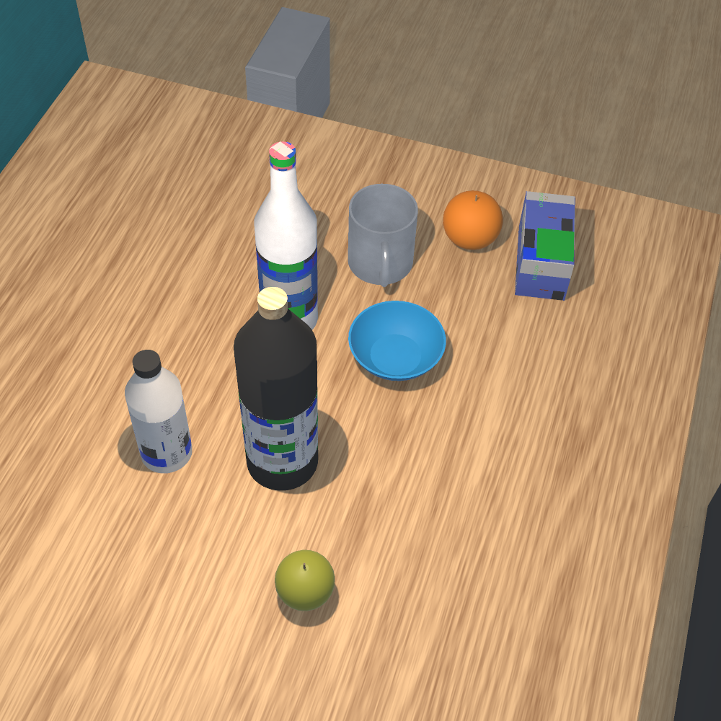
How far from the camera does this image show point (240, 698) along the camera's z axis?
1181 mm

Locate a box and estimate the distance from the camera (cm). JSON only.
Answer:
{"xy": [546, 246], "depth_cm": 147.6}

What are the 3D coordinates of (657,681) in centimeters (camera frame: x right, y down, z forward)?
(54.1, 58.5, 201.1)

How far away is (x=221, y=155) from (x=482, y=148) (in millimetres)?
1293

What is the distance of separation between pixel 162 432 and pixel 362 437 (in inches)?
10.02

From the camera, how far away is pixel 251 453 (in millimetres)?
1288

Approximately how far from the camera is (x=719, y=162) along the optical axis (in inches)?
111.04

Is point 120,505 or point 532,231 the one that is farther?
point 532,231

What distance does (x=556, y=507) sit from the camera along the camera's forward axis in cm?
132.6

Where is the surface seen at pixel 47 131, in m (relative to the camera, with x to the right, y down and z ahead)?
(-0.478, -0.350, 1.691)

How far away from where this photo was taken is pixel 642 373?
144.8 centimetres

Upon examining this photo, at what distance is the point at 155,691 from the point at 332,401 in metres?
0.419

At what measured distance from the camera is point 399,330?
1.470 m

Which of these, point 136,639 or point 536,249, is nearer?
point 136,639

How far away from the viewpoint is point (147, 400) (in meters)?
1.228

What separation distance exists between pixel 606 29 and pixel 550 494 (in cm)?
215.3

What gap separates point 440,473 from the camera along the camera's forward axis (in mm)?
1351

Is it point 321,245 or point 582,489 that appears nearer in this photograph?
point 582,489
